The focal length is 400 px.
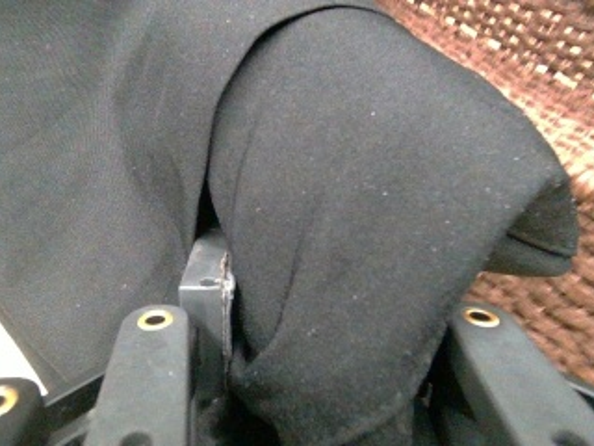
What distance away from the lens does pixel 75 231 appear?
4.75 inches

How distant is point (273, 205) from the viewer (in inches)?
2.88

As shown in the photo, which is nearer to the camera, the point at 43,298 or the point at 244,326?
the point at 244,326

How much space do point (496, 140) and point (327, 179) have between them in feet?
0.083

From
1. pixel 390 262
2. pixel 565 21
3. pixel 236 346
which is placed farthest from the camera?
pixel 565 21

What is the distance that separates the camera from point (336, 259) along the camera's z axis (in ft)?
0.215

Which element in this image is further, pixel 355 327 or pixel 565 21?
pixel 565 21

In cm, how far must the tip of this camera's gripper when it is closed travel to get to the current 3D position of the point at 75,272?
6.6

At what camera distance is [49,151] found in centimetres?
13.5

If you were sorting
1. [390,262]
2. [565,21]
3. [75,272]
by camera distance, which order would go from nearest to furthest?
1. [390,262]
2. [75,272]
3. [565,21]

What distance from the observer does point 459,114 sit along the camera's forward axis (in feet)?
0.207

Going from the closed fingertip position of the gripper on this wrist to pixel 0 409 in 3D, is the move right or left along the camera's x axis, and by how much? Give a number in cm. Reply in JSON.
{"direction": "left", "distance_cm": 3.8}

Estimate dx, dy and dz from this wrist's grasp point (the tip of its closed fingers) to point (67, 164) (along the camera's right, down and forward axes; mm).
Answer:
(-77, -27, 19)

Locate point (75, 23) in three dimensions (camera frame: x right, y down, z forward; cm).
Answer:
(-8.2, -7.4, 14.1)

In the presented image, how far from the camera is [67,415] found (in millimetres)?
61

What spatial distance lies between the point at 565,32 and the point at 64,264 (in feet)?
1.295

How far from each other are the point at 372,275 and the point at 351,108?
2.8 centimetres

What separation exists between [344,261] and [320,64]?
36mm

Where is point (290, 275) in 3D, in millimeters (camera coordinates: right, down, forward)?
(-1, 9, 72)

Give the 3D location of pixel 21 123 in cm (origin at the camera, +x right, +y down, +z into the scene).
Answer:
(-10.0, -3.6, 13.7)

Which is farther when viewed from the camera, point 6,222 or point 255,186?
point 6,222

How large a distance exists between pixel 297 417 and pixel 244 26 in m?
0.074

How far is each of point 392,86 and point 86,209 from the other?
100 mm

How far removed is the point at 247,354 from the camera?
0.271 feet

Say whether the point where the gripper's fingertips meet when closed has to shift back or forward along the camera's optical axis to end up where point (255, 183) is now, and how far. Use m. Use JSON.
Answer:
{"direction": "back", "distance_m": 0.037}

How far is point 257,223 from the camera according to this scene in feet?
0.248

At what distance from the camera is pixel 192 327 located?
0.230ft
